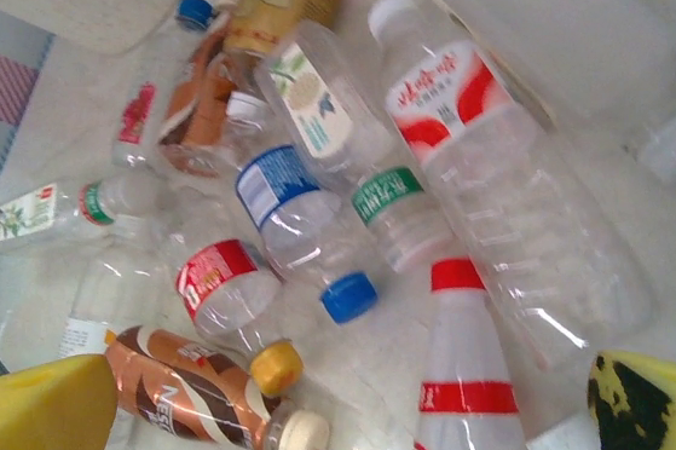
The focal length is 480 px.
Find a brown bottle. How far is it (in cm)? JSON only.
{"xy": [180, 385], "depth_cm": 29.7}
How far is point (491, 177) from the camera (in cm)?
21.8
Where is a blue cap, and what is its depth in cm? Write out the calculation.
Location: (352, 294)
Endpoints: (327, 312), (370, 283)
Size in the image = sqrt((370 - 327)^2 + (312 - 283)^2) = 52 px
Real size: about 3.0 cm
Depth = focal length * real size / size in the image = 480 * 3.0 / 52 = 27.7 cm
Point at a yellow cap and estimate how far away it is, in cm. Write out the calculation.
Location: (277, 367)
Endpoints: (257, 384), (296, 352)
Size in the image = sqrt((296 - 257)^2 + (384 - 352)^2) = 50 px
Real size: about 2.9 cm
Depth = focal length * real size / size in the image = 480 * 2.9 / 50 = 27.8 cm
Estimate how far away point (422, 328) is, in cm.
27.8
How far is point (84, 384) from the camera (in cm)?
8.3
